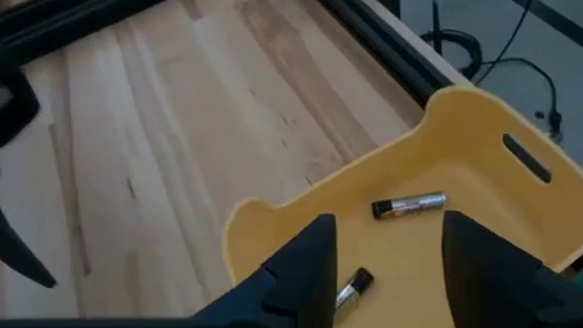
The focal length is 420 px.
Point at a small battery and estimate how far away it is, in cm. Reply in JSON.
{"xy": [388, 209], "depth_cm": 24.0}
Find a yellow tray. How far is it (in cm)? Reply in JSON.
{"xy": [451, 157], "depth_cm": 24.8}
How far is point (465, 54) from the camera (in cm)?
150.4
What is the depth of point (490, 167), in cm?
23.3
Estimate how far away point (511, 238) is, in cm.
22.3
